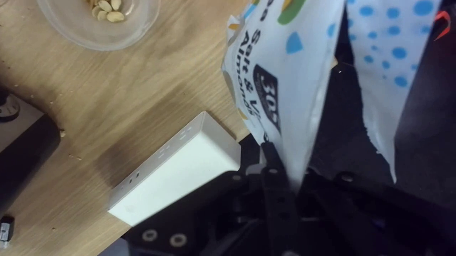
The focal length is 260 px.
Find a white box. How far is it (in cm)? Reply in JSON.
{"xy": [200, 154], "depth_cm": 31.4}
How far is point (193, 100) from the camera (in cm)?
34.2
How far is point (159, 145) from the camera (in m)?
0.366
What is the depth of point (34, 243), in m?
0.416
